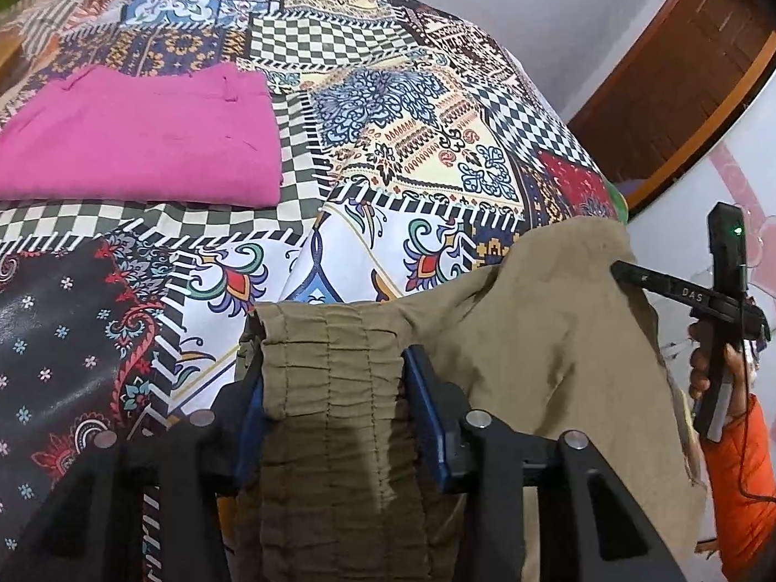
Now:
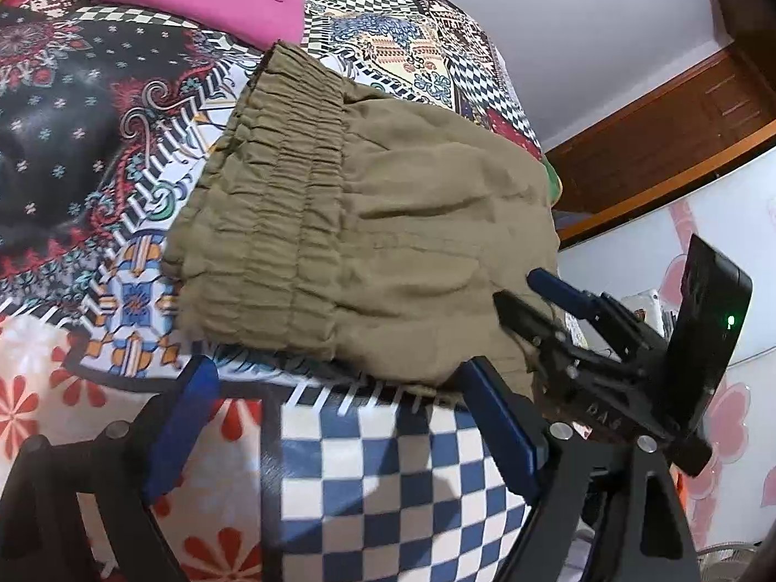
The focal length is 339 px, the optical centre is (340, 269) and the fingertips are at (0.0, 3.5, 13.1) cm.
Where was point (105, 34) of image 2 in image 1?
out of view
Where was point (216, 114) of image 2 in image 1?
[195, 403]
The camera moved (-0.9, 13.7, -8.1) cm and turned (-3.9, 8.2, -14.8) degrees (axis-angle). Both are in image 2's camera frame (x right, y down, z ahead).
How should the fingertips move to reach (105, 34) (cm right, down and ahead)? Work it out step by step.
Same point in image 1: out of view, so can't triangulate
Depth by eye ≈ 13.8 cm
Right of the camera ≈ -15.3 cm
Down from the camera ≈ -15.2 cm
From the fingertips = (right, down, depth) - fingertips = (-15.3, -15.2, 13.8) - (0.0, 3.5, 13.1) = (-15.3, -18.7, 0.7) cm
If I closed now, would that point be between the fingertips? no
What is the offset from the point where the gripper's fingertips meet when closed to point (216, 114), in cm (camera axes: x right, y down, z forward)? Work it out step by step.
Same point in image 1: (195, 403)
Lens distortion: too large to triangulate
Depth by eye ≈ 20.2 cm
Right of the camera ≈ -8.5 cm
Down from the camera ≈ -10.5 cm
From the fingertips = (right, down, depth) - fingertips = (-8.5, -10.5, 20.2) - (0.0, 3.5, 13.1) = (-8.5, -14.0, 7.1) cm
If I closed now, would that point be between the fingertips? no
